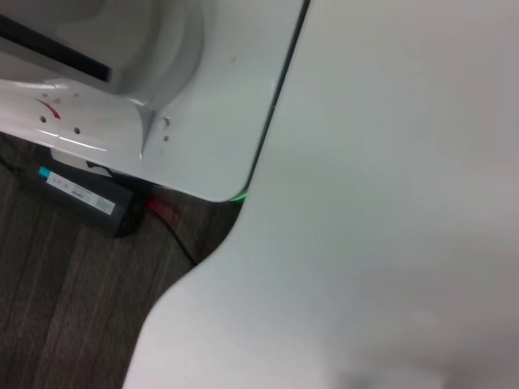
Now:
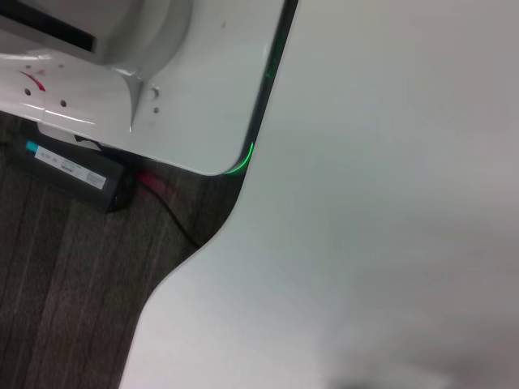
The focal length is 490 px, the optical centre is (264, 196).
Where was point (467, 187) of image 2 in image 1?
[455, 212]
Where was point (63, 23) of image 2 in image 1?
[81, 55]
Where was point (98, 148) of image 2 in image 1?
[109, 174]
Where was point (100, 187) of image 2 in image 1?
[109, 213]
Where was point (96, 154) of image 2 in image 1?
[107, 180]
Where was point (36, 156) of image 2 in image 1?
[48, 182]
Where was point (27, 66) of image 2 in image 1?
[44, 95]
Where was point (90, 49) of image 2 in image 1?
[105, 79]
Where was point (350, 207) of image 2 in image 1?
[345, 229]
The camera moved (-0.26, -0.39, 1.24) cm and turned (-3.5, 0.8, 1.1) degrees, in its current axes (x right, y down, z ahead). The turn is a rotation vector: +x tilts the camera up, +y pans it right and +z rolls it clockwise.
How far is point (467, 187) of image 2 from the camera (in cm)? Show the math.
Match in image 1: (455, 212)
Lens distortion: small
Without the rotation = (455, 212) rotated by (3.5, -0.8, -1.1) degrees = (447, 178)
Shift in x = 447 - 467 = -20 px
Pixels from centre = 447 - 264 = 183 px
Depth = (focal length * move right - pixels from centre * move ahead) / shift = (490 * (-0.26) - 183 * 1.24) / (-20) = (-127.4 - 226.92) / (-20) = -354.32 / (-20) = 17.7 cm
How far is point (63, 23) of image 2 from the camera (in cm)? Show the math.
Match in image 1: (81, 55)
Lens distortion: small
Without the rotation = (81, 55) rotated by (3.5, -0.8, -1.1) degrees = (66, 25)
Shift in x = 66 - 63 = 3 px, too small to triangulate
Estimated depth: about 49.8 cm
